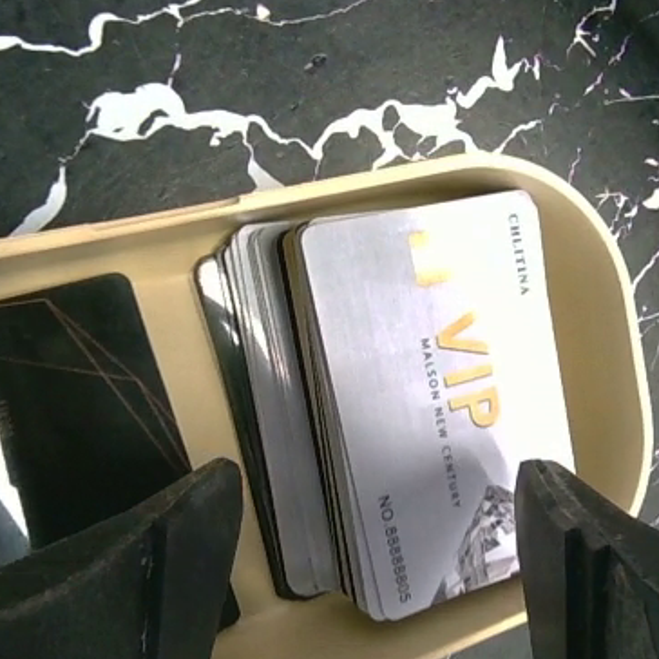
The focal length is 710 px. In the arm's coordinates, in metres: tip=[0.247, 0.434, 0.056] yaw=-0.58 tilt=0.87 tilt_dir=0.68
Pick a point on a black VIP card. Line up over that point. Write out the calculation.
Black VIP card: pixel (19, 415)
Where the gripper would land: (377, 470)
Offset right in the picture ≈ -0.069 m
Offset up in the picture ≈ 0.011 m
Picture right, in the arm's axes = (cos(yaw), sin(yaw)) = (cos(-0.58), sin(-0.58)) = (0.836, -0.548)
Picture up, in the arm's axes = (-sin(yaw), cos(yaw)) = (0.548, 0.836)
Move = offset right · picture right + offset up · picture up = -0.069 · (0.836, -0.548) + 0.011 · (0.548, 0.836) = (-0.052, 0.047) m
Target = tip + move = (0.247, 0.434) + (-0.052, 0.047) = (0.195, 0.481) m
Distance to move = √((-0.052)² + 0.047²) = 0.070 m
Lined up before moving (within 0.02 m)? 0.070 ≥ 0.02, so no
